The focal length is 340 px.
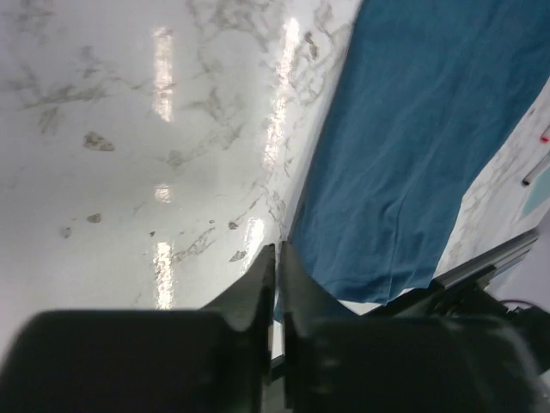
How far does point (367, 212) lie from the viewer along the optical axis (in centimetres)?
25.1

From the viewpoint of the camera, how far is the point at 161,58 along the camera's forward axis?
0.122 m

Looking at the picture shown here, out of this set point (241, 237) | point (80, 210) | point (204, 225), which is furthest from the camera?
point (241, 237)

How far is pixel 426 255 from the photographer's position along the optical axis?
32.1 cm

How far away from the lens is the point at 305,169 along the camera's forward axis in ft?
0.646

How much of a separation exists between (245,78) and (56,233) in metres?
0.101

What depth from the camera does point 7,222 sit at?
0.400 feet

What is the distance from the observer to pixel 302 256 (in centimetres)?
22.0

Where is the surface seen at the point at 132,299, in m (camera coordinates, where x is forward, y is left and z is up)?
(0.175, 0.077, -0.048)

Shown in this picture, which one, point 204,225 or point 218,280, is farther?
point 218,280

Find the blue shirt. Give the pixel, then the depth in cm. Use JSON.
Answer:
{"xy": [412, 155], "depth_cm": 23.7}

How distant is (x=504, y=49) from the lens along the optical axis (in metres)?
0.237

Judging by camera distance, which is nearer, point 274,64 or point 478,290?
point 274,64

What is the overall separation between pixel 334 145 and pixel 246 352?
142 mm

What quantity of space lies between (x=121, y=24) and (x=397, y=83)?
14.8 centimetres

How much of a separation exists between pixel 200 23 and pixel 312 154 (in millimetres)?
93

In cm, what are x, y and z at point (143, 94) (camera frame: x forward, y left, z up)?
(12.5, 5.1, 4.3)

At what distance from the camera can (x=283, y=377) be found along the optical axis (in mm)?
335
